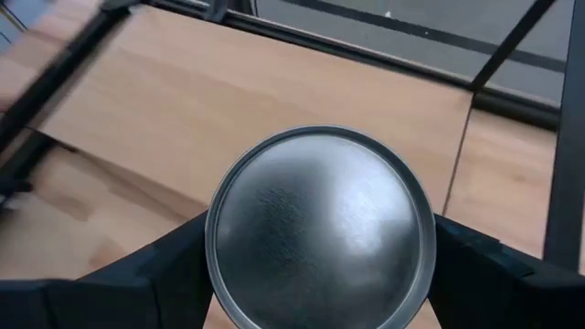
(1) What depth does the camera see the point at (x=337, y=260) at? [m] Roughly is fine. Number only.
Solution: 0.09
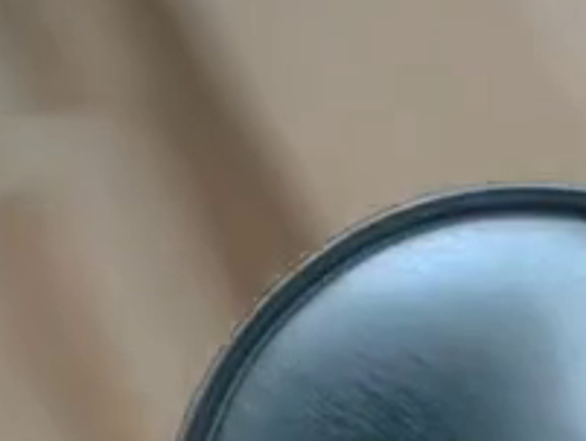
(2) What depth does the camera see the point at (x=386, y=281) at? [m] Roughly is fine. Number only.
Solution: 0.09
